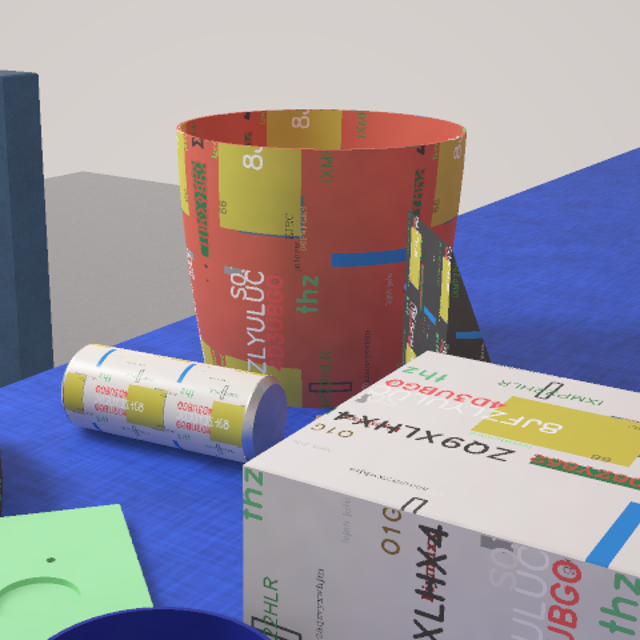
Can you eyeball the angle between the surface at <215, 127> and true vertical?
Roughly 2°

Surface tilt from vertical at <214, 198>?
Roughly 4°

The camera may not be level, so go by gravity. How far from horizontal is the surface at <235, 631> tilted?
Roughly 87°

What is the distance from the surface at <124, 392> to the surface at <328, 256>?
Roughly 0.15 meters

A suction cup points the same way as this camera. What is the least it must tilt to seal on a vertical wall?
Roughly 17°

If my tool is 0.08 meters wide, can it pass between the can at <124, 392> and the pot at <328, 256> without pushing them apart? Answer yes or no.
No

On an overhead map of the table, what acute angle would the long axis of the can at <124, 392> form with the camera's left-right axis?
Roughly 25°

